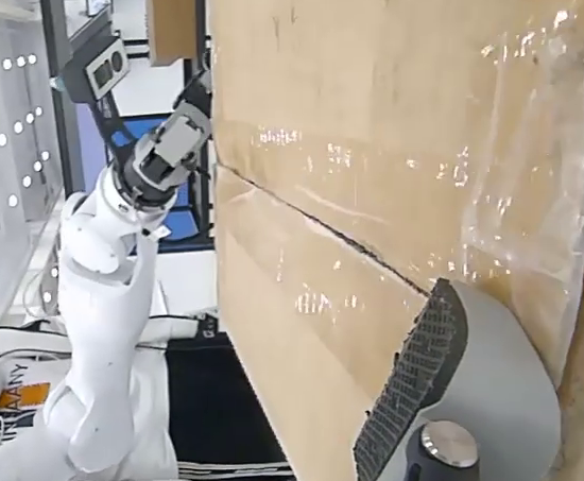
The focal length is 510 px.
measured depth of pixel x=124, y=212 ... 47.9 cm
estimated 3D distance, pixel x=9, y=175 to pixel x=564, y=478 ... 664.8 cm
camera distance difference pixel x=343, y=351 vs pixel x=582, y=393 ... 9.2 cm
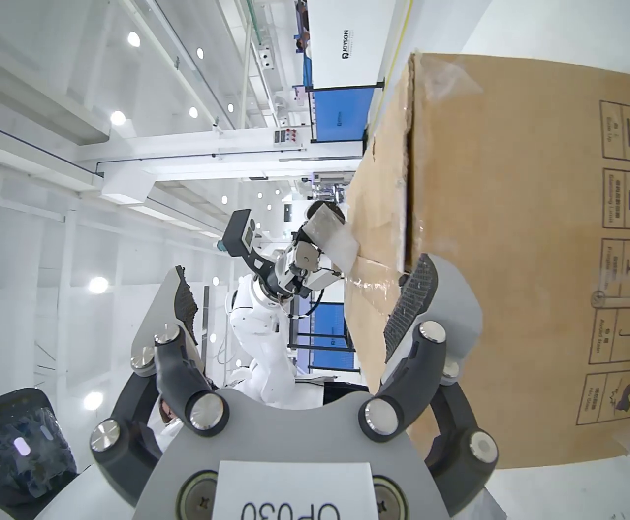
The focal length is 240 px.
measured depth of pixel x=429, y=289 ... 8.2 cm
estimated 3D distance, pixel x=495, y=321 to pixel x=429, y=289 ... 7.5 cm
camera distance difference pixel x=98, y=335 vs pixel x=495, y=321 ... 303.5 cm
